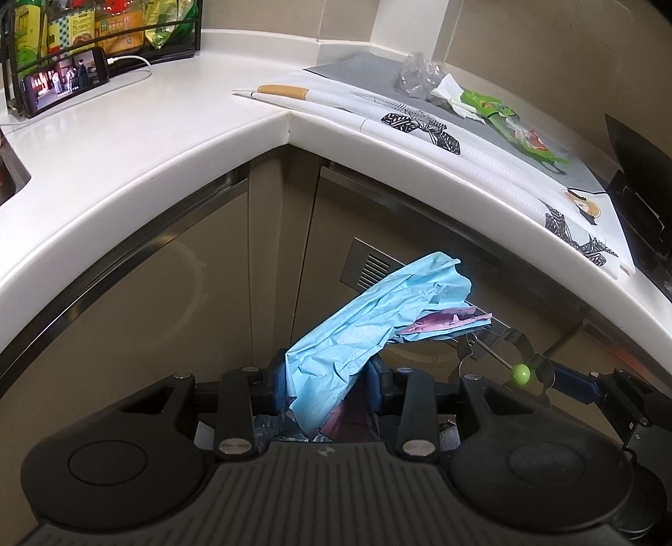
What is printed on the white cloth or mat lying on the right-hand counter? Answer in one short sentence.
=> It has black patterned bow-like designs printed on it.
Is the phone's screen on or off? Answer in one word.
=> On
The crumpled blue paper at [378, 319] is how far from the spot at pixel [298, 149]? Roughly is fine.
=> About 27 centimeters.
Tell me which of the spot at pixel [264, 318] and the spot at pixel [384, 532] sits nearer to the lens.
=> The spot at pixel [384, 532].
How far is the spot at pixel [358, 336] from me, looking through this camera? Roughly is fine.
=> About 13 centimeters.
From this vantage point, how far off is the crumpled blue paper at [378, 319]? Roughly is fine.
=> About 14 centimeters.
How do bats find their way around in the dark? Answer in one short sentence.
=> Many bats make high-pitched calls and listen for the echoes.
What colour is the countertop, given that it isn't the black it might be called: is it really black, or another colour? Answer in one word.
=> White
